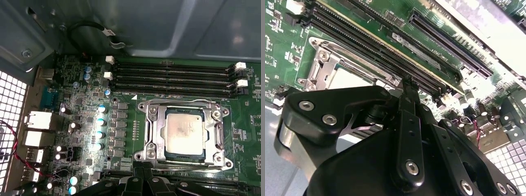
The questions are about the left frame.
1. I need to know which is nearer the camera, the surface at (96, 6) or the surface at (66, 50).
The surface at (96, 6)
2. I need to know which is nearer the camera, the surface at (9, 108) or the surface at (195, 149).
The surface at (9, 108)
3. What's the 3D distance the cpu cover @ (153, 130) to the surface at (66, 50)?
Approximately 0.14 m
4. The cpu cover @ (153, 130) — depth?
Approximately 0.17 m
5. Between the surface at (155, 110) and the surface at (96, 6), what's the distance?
Approximately 0.12 m
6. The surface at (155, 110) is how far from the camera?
Approximately 0.18 m
